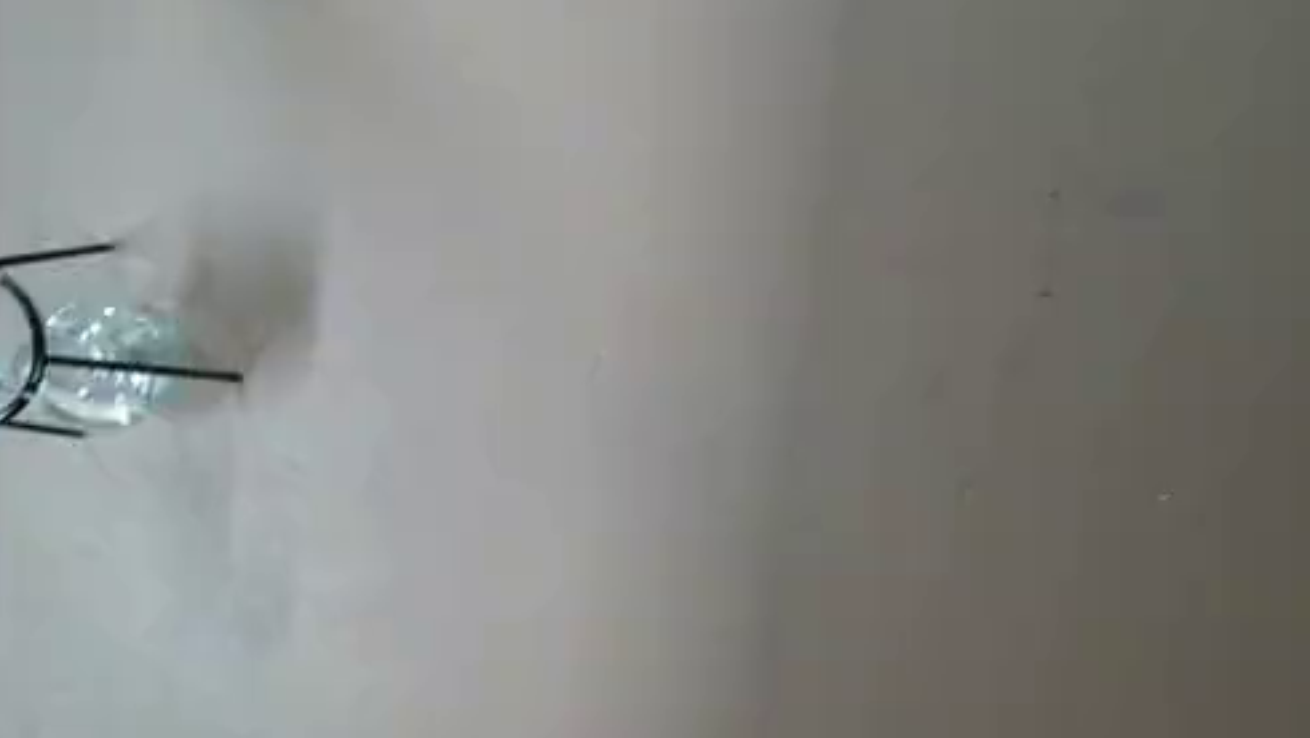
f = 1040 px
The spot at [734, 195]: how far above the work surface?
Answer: It's 0.0 inches up.
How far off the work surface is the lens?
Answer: The camera is at 23.5 inches.
